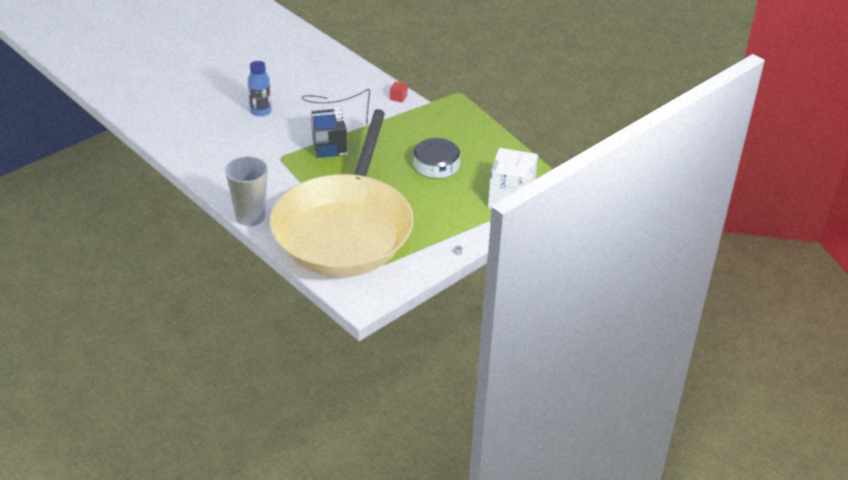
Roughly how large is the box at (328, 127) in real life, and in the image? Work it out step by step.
Real size ~ 8.7 cm
Opposite edges: (327, 109), (331, 156)
Size in the image = sqrt((331 - 327)**2 + (156 - 109)**2) = 47 px
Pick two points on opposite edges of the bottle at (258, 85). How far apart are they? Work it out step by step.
Real size ~ 11.0 cm
Opposite edges: (257, 60), (261, 116)
Size in the image = sqrt((261 - 257)**2 + (116 - 60)**2) = 56 px
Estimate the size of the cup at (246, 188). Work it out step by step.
Real size ~ 11.8 cm
Opposite edges: (246, 156), (246, 225)
Size in the image = 225 - 156 = 69 px
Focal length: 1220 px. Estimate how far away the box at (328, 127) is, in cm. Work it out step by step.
Depth = focal length * real size / size in the image = 1220 * 8.7 / 47 = 225.8 cm
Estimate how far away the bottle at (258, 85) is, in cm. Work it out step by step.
Depth = focal length * real size / size in the image = 1220 * 11.0 / 56 = 239.6 cm
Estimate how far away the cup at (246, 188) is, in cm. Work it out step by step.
Depth = focal length * real size / size in the image = 1220 * 11.8 / 69 = 208.6 cm
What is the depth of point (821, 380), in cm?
291.8
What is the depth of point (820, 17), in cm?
286.5
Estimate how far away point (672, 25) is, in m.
4.14
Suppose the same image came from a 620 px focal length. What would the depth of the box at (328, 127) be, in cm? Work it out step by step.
Depth = focal length * real size / size in the image = 620 * 8.7 / 47 = 114.8 cm
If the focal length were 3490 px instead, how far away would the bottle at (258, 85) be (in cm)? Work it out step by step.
Depth = focal length * real size / size in the image = 3490 * 11.0 / 56 = 685.5 cm
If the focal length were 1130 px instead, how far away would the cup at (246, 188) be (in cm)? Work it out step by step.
Depth = focal length * real size / size in the image = 1130 * 11.8 / 69 = 193.2 cm
